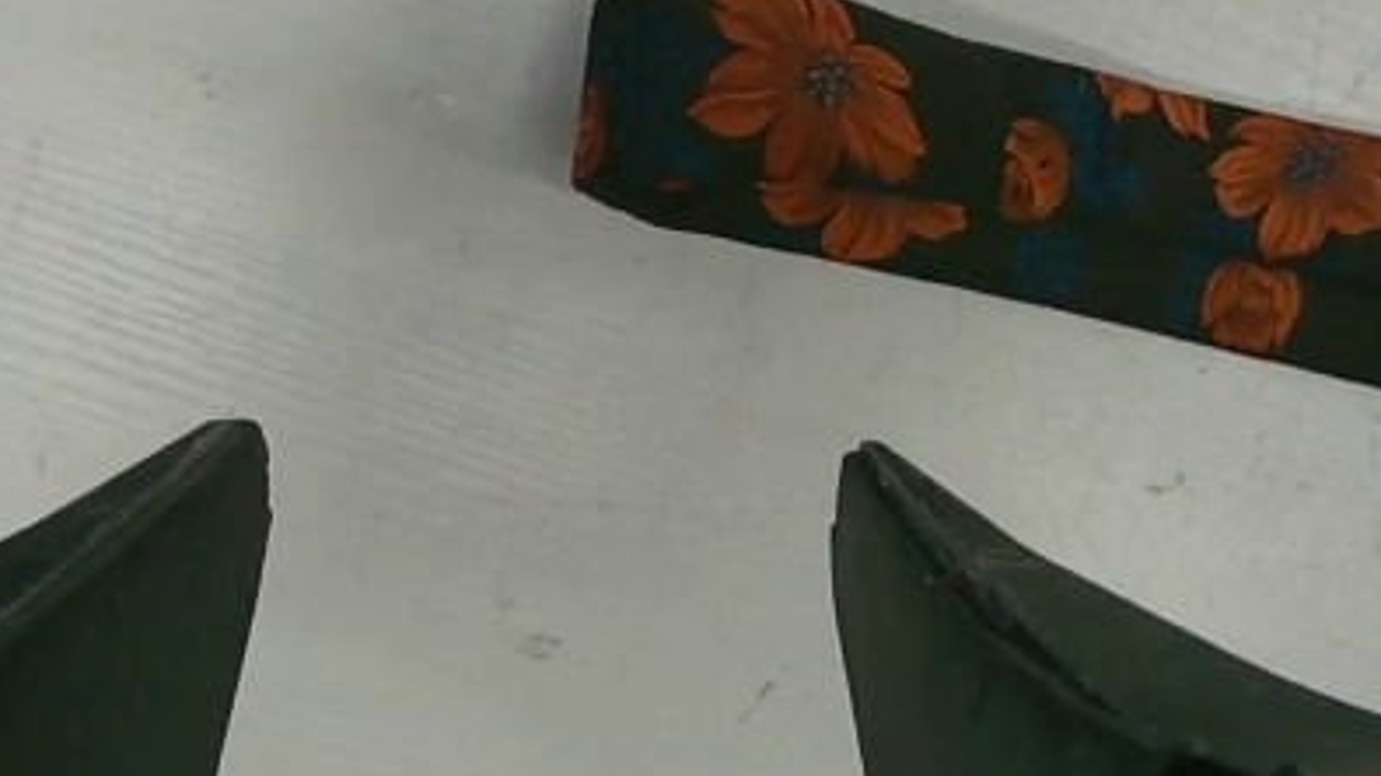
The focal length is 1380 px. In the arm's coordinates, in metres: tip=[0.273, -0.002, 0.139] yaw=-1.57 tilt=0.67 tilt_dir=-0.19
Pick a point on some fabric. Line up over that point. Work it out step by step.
Fabric: pixel (763, 113)
Where the gripper would land: (481, 245)
Offset right in the image ~ 0.054 m
Offset up in the image ~ 0.027 m
Image right, in the arm's axes = (cos(yaw), sin(yaw)) = (cos(-1.57), sin(-1.57)) = (0.001, -1.000)
Image up, in the arm's axes = (-sin(yaw), cos(yaw)) = (1.000, 0.001)
Move = offset right * image right + offset up * image up = 0.054 * (0.001, -1.000) + 0.027 * (1.000, 0.001) = (0.027, -0.054) m
Target = tip + move = (0.273, -0.002) + (0.027, -0.054) = (0.300, -0.056) m
Length of the move = sqrt(0.027**2 + (-0.054)**2) = 0.060 m
Lined up before the move (within 0.02 m)? 0.060 >= 0.02, so no
